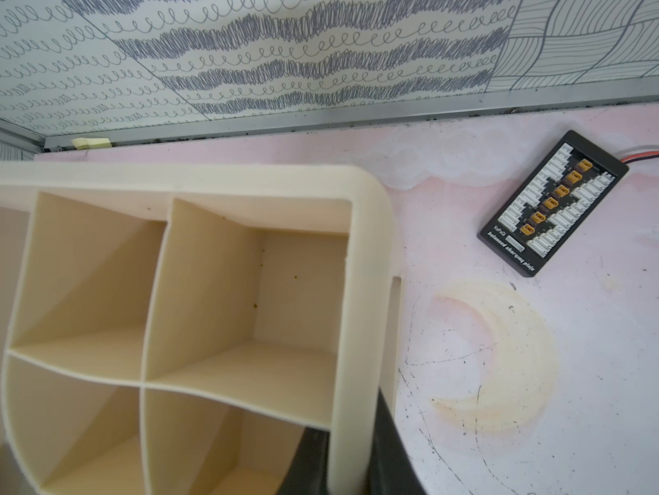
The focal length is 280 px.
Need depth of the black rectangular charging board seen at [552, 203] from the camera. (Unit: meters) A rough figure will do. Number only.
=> 0.28
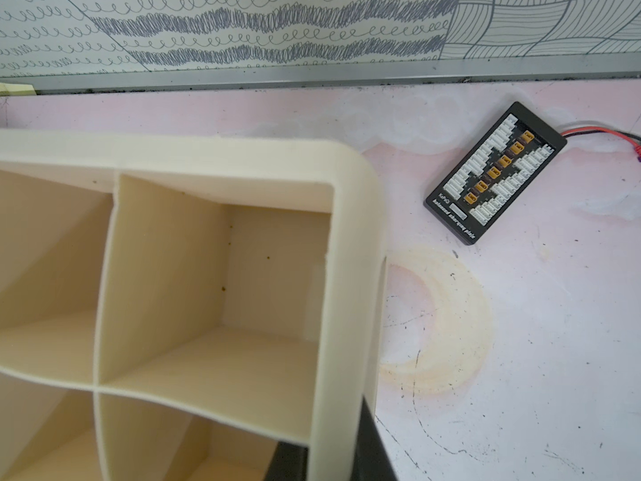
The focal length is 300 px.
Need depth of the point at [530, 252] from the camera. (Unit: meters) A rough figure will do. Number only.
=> 0.32
